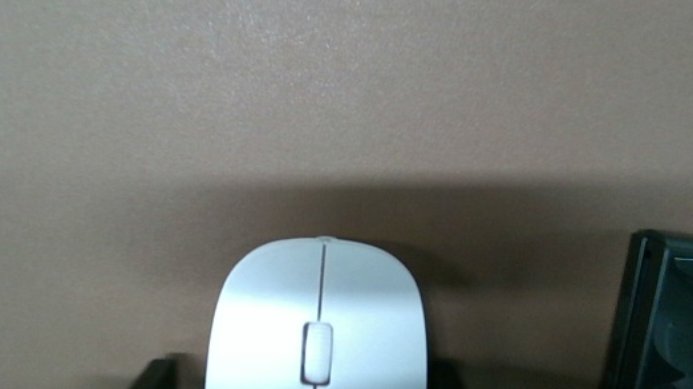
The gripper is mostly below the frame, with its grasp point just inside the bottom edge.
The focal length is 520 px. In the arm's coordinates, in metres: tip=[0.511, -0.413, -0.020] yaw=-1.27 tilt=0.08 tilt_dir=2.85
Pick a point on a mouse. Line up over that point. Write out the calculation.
Mouse: at (317, 356)
Where the gripper would land: (302, 380)
Gap right in the image ≈ 0.008 m
Gap up in the image ≈ 0.025 m
Image right, in the arm's axes = (cos(yaw), sin(yaw)) = (cos(-1.27), sin(-1.27)) = (0.296, -0.955)
Image up, in the arm's axes = (-sin(yaw), cos(yaw)) = (0.955, 0.296)
Move = gap right × image right + gap up × image up = 0.008 × (0.296, -0.955) + 0.025 × (0.955, 0.296) = (0.026, 0.000) m
Target = tip + move = (0.511, -0.413) + (0.026, 0.000) = (0.537, -0.413) m
Length of the move = √(0.026² + 0.000²) = 0.026 m
Lined up already (within 0.02 m)? 0.026 ≥ 0.02, so no
